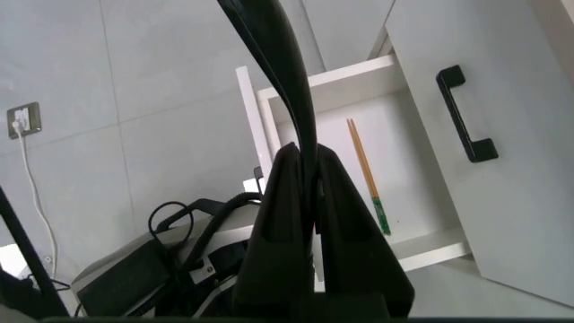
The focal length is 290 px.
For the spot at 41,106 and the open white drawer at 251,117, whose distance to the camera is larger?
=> spot at 41,106
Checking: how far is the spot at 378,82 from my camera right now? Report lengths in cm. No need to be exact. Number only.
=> 52
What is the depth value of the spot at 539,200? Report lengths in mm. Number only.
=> 244
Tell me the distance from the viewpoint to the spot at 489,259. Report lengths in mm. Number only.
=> 337
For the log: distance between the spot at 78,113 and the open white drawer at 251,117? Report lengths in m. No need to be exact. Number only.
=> 1.02
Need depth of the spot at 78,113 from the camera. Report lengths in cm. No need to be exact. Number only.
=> 112
